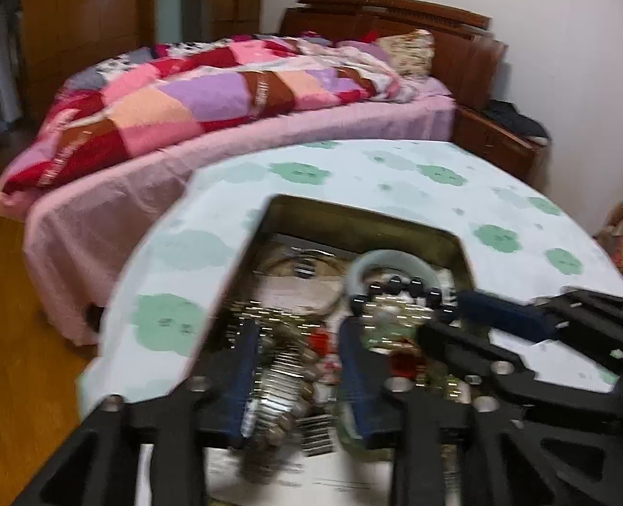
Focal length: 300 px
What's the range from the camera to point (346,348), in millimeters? 100 millimeters.
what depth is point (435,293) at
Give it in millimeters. 177 millimeters.
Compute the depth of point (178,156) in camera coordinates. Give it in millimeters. 653 millimeters.
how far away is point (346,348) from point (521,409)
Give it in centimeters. 7 centimeters.
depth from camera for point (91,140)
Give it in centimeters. 53 centimeters.
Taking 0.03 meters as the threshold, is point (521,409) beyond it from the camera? Yes.
